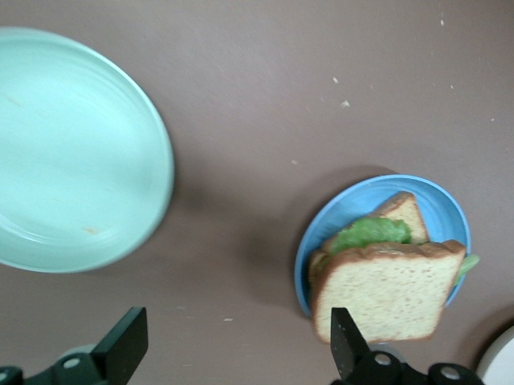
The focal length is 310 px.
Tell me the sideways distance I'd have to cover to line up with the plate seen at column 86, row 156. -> 14.4 cm to the left
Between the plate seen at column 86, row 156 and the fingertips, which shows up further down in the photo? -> The fingertips
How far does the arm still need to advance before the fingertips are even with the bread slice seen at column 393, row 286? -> 12.3 cm
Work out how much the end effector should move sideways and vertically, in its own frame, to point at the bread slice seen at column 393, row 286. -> 13.6 cm to the right, 3.3 cm down
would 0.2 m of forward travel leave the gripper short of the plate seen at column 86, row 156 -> No
